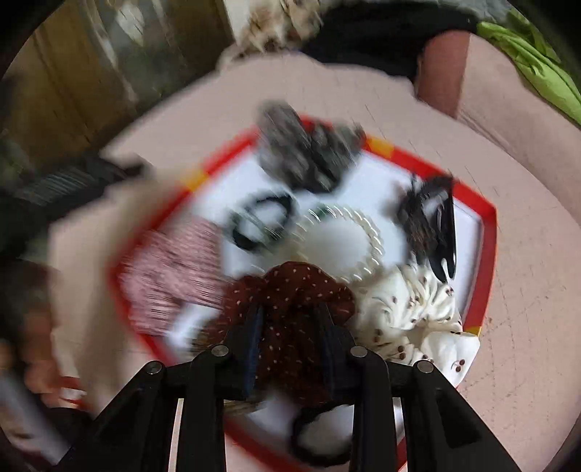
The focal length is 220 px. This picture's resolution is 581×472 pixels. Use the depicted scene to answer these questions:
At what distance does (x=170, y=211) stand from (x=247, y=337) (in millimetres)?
156

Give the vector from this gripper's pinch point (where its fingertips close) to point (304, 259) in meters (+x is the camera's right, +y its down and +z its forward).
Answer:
(0.011, -0.031, 0.030)

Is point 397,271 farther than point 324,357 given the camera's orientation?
Yes

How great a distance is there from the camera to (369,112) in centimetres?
27.4

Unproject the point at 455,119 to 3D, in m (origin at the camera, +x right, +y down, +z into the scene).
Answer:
(0.322, -0.251, 0.279)

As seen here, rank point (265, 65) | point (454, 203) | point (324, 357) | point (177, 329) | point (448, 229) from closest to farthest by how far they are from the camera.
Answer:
point (324, 357)
point (448, 229)
point (177, 329)
point (454, 203)
point (265, 65)

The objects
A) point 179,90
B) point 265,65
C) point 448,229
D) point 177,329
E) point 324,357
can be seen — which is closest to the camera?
point 324,357

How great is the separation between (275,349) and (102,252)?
0.803 feet

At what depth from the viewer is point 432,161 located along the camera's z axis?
210 millimetres

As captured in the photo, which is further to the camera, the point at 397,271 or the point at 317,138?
the point at 317,138

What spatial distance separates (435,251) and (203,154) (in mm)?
278

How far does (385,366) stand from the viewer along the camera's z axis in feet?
0.21

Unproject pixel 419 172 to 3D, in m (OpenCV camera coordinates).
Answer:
(0.127, -0.076, 0.178)

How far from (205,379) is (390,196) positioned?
7.58 inches

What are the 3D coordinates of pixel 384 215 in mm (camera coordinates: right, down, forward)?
(81, -30, 173)

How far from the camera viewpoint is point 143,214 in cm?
22.2

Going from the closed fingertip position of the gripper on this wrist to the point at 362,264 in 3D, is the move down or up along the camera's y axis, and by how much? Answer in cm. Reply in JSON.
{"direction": "up", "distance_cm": 2.7}

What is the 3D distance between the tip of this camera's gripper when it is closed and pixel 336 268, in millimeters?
49

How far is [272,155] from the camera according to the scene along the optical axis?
6.29 inches

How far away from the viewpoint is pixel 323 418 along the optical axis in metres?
0.10

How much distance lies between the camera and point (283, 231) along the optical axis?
0.17 meters

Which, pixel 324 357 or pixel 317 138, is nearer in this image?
pixel 324 357

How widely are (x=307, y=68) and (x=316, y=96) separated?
0.17m

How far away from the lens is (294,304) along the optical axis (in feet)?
0.37

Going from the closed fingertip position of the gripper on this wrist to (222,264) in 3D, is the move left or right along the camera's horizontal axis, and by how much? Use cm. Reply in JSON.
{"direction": "left", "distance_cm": 4.8}

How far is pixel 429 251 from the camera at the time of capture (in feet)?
0.41

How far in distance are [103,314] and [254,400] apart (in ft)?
0.57
